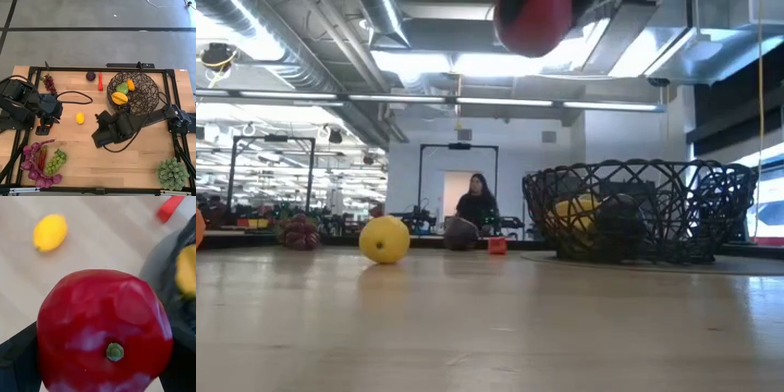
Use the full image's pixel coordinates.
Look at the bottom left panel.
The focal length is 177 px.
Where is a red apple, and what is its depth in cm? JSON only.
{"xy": [104, 329], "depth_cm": 6.4}
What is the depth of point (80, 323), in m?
0.064
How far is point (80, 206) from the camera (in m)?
0.350
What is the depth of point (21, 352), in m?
0.062
